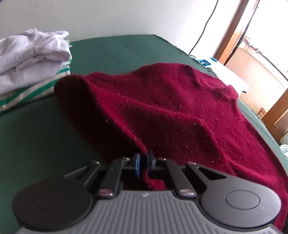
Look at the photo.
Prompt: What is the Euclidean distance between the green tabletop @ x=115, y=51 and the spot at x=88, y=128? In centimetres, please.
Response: Somewhere around 27.2 cm.

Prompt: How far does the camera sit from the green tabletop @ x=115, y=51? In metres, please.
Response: The green tabletop @ x=115, y=51 sits about 0.355 m away.

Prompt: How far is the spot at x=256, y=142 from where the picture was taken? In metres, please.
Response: Approximately 0.252 m.

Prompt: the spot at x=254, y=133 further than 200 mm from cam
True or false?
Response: true

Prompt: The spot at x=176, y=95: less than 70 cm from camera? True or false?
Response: true

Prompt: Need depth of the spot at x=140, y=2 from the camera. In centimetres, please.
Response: It's 40.2 cm away.

